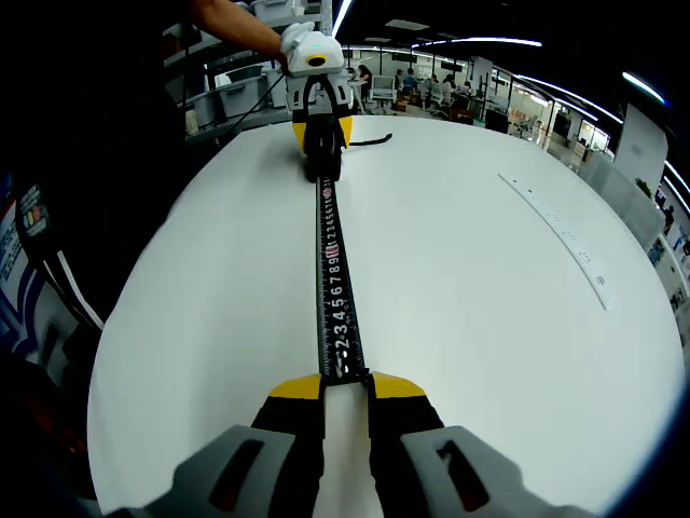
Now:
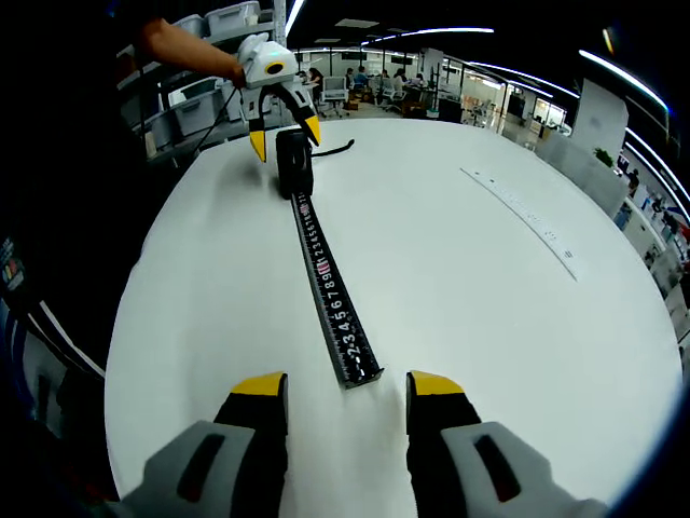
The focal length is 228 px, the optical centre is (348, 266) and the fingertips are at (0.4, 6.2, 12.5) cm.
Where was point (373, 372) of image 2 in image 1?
[358, 370]
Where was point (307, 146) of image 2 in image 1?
[338, 130]
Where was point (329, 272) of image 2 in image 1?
[337, 256]
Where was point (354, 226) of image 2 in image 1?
[376, 215]
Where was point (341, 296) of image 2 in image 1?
[343, 282]
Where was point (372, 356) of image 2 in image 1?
[360, 353]
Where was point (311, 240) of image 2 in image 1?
[326, 222]
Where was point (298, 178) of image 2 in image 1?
[325, 162]
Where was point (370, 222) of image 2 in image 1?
[394, 214]
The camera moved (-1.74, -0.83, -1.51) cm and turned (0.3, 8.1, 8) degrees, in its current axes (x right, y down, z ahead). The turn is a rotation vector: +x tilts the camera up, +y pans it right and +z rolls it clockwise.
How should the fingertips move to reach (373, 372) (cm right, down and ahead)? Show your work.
Same point in image 1: (358, 370)
Lens distortion: small
Corrected for the turn = (358, 370) rotated by (-0.3, -8.1, -8) degrees = (340, 371)
Disparity in x = 340 - 373 = -33 px
Pixels from centre = 340 - 348 = -8 px
Depth = (focal length * move right - pixels from centre * move ahead) / disparity = (228 * (-1.74) - (-8) * (-1.51)) / (-33) = (-396.72 - 12.08) / (-33) = -408.8 / (-33) = 12.4 cm
Right of the camera ~ 1.4 cm
Down from the camera ~ 6.3 cm
Offset = (right, down, depth) - fingertips = (1.4, 6.3, 12.4) - (0.4, 6.2, 12.5) = (1.0, 0.1, -0.1) cm
Between the fingers? yes
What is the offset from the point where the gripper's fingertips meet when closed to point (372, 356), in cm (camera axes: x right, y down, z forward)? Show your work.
Same point in image 1: (360, 353)
Lens distortion: small
Corrected for the turn = (360, 353) rotated by (-0.3, -8.1, -8) degrees = (340, 354)
Disparity in x = 340 - 372 = -32 px
Pixels from centre = 340 - 348 = -8 px
Depth = (focal length * move right - pixels from centre * move ahead) / disparity = (228 * (-1.74) - (-8) * (-1.51)) / (-32) = (-396.72 - 12.08) / (-32) = -408.8 / (-32) = 12.8 cm
Right of the camera ~ 1.4 cm
Down from the camera ~ 5.4 cm
Offset = (right, down, depth) - fingertips = (1.4, 5.4, 12.8) - (0.4, 6.2, 12.5) = (1.0, -0.8, 0.3) cm
Between the fingers? yes
